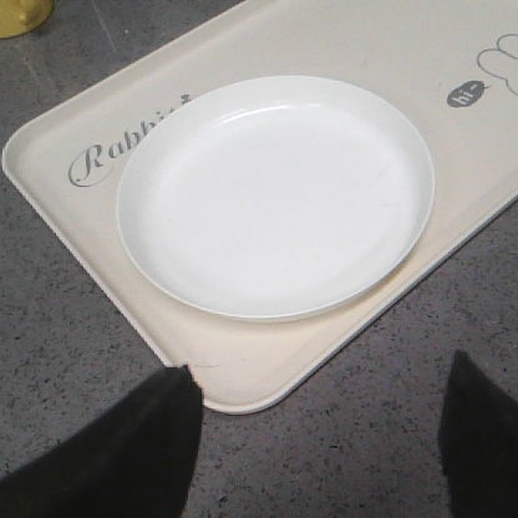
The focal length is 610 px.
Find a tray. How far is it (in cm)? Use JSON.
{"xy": [503, 84], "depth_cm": 41.5}
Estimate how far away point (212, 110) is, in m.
0.402
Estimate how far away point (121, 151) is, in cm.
40.5
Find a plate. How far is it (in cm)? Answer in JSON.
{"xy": [279, 193], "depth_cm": 37.2}
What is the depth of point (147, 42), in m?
0.474
